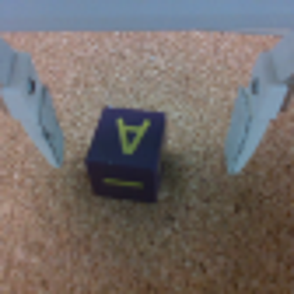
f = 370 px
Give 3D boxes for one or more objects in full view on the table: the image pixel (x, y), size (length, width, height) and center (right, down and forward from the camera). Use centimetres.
1. dark purple cube: [124, 155], [3.6, 3.4, 3.4], [-0.9, 0.5, 19.0] cm

